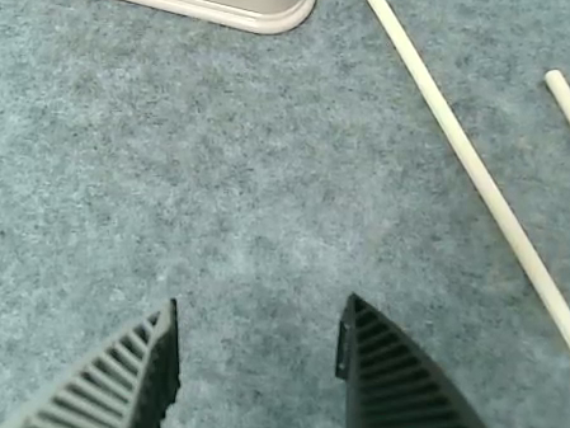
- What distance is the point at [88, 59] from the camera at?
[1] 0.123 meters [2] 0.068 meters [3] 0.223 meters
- [3]
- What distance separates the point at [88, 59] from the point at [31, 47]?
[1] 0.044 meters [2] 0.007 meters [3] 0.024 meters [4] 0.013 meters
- [3]
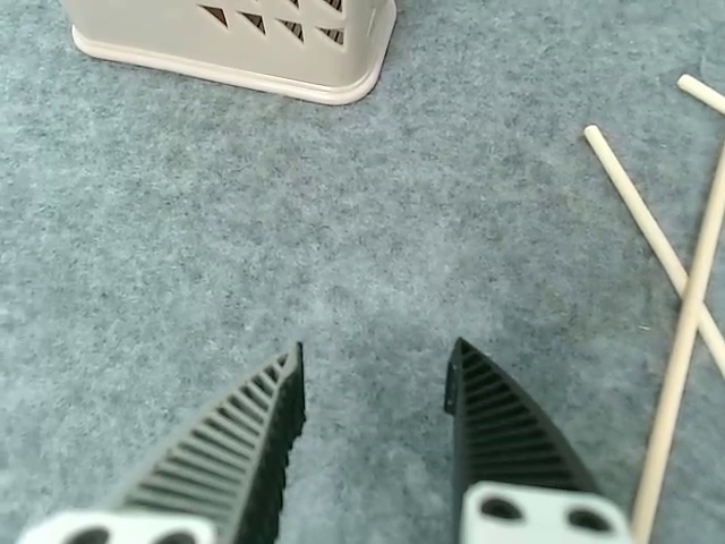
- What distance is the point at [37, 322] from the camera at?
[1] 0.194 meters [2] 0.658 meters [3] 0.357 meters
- [1]
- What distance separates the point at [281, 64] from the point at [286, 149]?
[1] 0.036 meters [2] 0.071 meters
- [1]
